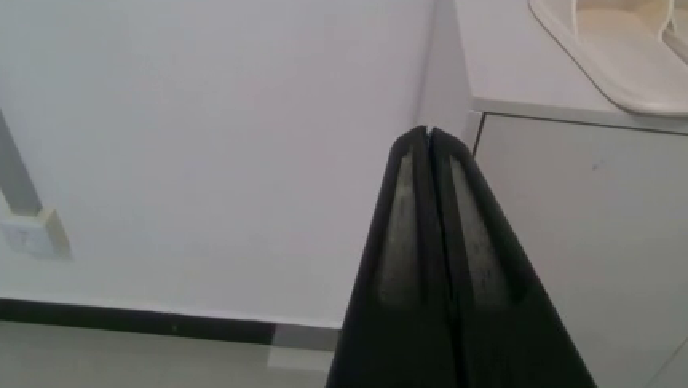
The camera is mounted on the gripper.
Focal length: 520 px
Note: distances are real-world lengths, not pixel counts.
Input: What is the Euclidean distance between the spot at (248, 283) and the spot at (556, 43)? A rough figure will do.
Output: 55 cm
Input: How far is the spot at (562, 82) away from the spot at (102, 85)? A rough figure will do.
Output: 46 cm
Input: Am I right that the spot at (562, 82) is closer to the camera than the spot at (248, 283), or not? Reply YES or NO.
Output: YES
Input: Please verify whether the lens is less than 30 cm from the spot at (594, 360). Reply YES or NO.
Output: NO
